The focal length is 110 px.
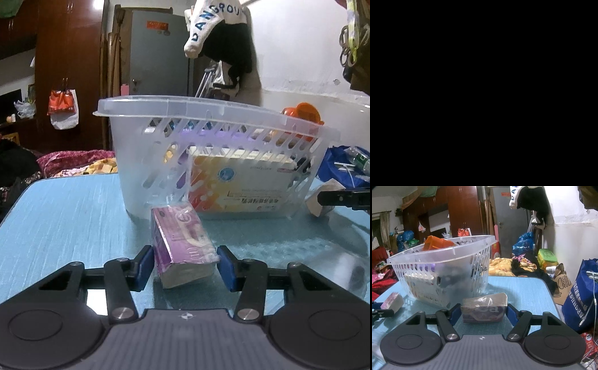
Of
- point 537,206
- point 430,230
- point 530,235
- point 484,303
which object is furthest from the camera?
point 430,230

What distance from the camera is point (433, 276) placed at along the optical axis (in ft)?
0.515

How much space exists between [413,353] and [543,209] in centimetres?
133.6

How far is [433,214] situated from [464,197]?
1.350 m

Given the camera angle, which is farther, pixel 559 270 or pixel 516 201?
pixel 516 201

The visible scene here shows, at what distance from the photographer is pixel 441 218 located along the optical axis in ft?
8.480

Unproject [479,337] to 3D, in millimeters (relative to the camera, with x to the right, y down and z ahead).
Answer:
(-3, 34, 58)

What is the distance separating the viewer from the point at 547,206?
79.8 cm

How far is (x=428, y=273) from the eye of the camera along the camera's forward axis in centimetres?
15.8

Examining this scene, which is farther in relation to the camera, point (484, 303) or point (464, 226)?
point (464, 226)

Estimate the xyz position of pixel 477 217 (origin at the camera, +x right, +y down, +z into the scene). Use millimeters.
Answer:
(-142, -1395, 2037)

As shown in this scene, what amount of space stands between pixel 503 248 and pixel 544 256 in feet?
5.685

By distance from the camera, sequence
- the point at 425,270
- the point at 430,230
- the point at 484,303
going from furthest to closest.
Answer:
the point at 430,230
the point at 425,270
the point at 484,303

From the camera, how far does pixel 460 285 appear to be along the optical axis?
0.547 feet

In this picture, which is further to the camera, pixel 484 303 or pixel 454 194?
pixel 454 194

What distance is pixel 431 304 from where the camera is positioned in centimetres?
21.7

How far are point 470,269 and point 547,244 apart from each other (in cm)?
129.3

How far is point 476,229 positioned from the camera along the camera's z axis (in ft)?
7.122

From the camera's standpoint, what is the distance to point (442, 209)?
2.254m

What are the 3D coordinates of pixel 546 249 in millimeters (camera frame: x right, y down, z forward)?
(722, -360, 1020)

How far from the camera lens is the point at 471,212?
6.537 feet

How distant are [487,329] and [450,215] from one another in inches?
105.51

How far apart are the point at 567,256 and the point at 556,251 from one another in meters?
0.246
